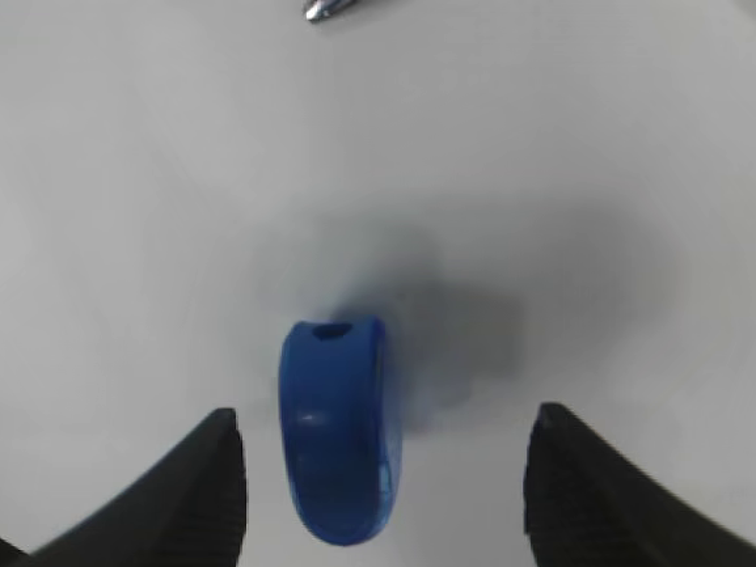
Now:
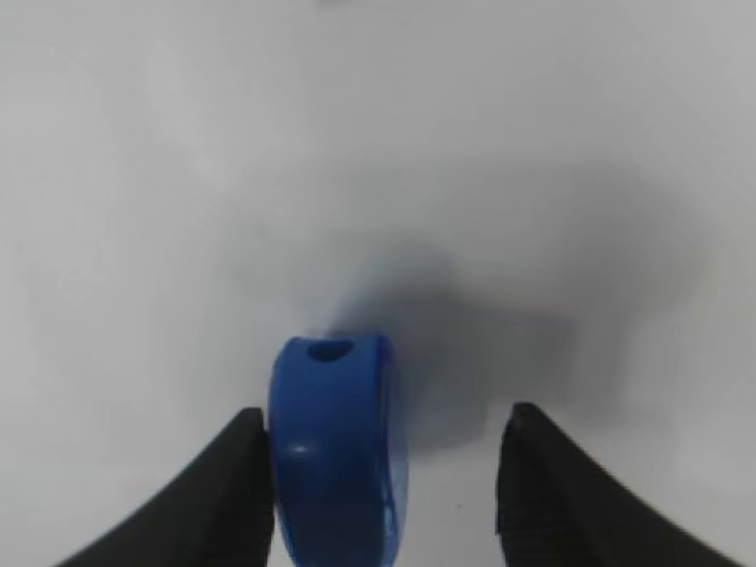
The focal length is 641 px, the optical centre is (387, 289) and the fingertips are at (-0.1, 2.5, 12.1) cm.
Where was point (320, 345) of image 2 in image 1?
[323, 326]
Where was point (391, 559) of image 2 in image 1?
[387, 511]
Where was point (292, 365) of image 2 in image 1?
[299, 345]
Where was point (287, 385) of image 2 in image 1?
[294, 362]
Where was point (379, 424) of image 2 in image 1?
[375, 394]
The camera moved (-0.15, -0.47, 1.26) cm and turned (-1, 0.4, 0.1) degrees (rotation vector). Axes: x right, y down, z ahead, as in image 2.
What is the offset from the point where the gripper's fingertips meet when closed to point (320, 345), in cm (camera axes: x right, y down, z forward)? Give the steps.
Match in image 1: (323, 326)
Lens distortion: small
Corrected for the turn = (323, 326) rotated by (1, -0.4, -0.1) degrees = (319, 315)
Parallax in y = 315 − 345 = -30 px
Pixels from centre = 315 − 289 = 26 px
Depth = (focal length × move down − pixels from centre × move ahead) ÷ parallax = (641 × (-0.47) − 26 × 1.26) ÷ (-30) = (-301.27 − 32.76) ÷ (-30) = -334.03 ÷ (-30) = 11.1 cm
Right of the camera = (x − centre x) × depth ÷ focal length = (320 − 387) × 11.1 ÷ 641 = -1.2 cm
Down from the camera = (y − centre y) × depth ÷ focal length = (345 − 289) × 11.1 ÷ 641 = 1.0 cm
From the fingertips = (right, down, depth) − fingertips = (-1.2, 1.0, 11.1) − (-0.1, 2.5, 12.1) = (-1.1, -1.5, -1.0) cm
Between the fingers? no
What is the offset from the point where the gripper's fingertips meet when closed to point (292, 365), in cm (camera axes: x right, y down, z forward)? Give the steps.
Match in image 1: (299, 345)
Lens distortion: small
Corrected for the turn = (299, 345) rotated by (1, -0.4, -0.1) degrees = (295, 334)
Parallax in y = 334 − 365 = -31 px
Pixels from centre = 334 − 289 = 45 px
Depth = (focal length × move down − pixels from centre × move ahead) ÷ parallax = (641 × (-0.47) − 45 × 1.26) ÷ (-31) = (-301.27 − 56.7) ÷ (-31) = -357.97 ÷ (-31) = 11.5 cm
Right of the camera = (x − centre x) × depth ÷ focal length = (292 − 387) × 11.5 ÷ 641 = -1.7 cm
Down from the camera = (y − centre y) × depth ÷ focal length = (365 − 289) × 11.5 ÷ 641 = 1.4 cm
From the fingertips = (right, down, depth) − fingertips = (-1.7, 1.4, 11.5) − (-0.1, 2.5, 12.1) = (-1.6, -1.1, -0.6) cm
Between the fingers? maybe
